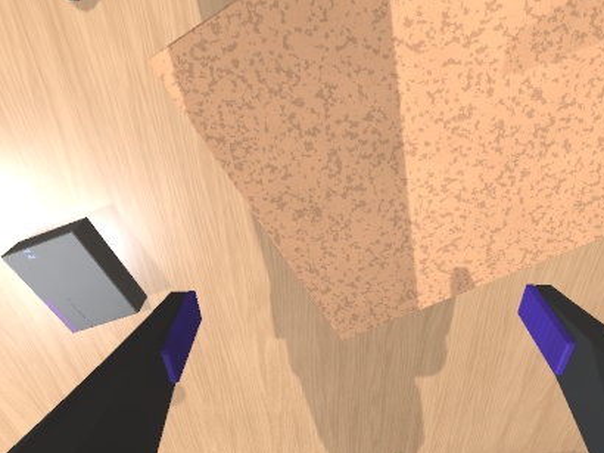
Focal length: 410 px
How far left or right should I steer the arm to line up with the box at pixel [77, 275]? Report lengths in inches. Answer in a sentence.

It comes to 7.3 inches to the left.

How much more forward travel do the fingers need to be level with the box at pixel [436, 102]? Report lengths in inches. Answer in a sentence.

I'd say 3.5 inches.

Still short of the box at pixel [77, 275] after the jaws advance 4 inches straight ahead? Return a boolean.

True

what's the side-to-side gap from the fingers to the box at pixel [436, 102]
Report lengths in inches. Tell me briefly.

Maybe 1.5 inches to the right.

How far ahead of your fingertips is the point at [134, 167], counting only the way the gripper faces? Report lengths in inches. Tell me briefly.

The point at [134, 167]: 6.4 inches.

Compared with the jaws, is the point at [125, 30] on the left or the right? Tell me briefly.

Left, as far as I can tell.

